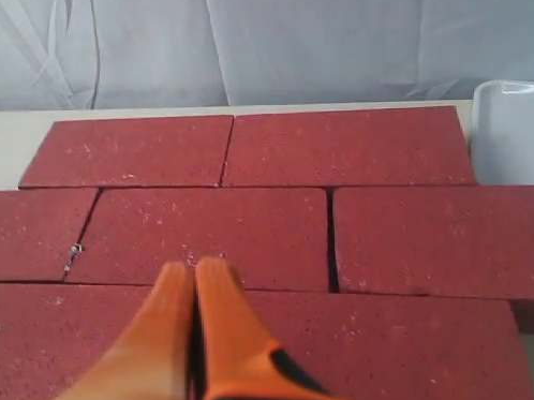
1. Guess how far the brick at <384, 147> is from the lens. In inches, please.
I'd estimate 21.1 inches.
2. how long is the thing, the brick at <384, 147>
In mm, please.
Maybe 234 millimetres.
